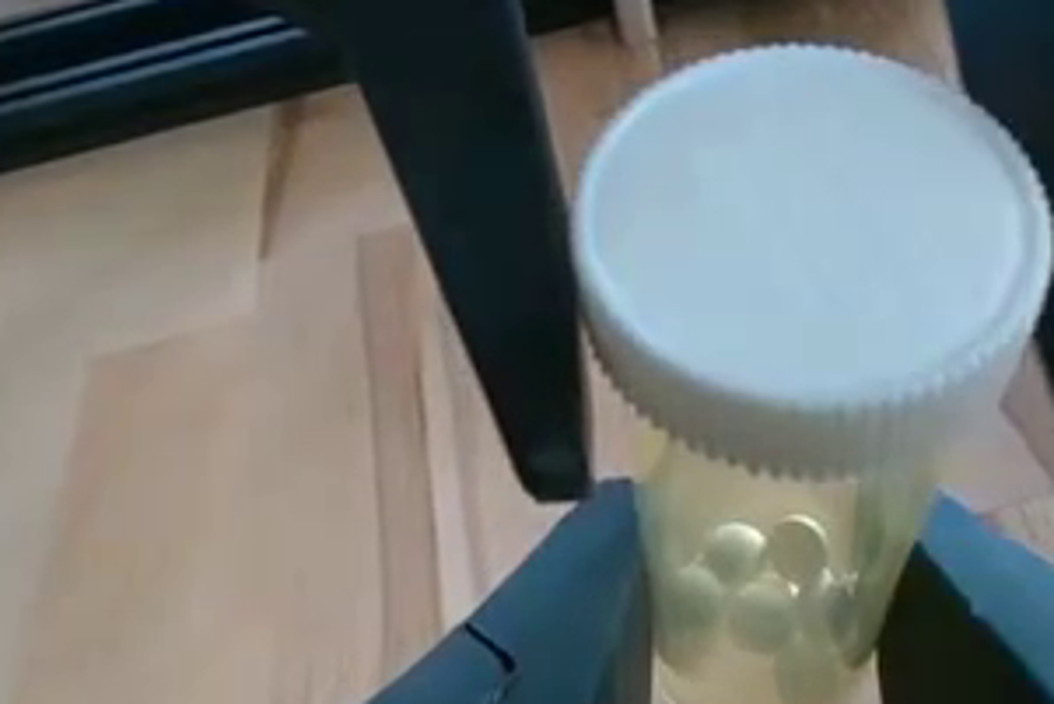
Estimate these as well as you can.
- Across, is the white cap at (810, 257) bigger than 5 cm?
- No.
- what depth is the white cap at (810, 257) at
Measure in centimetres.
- 6.1 cm.
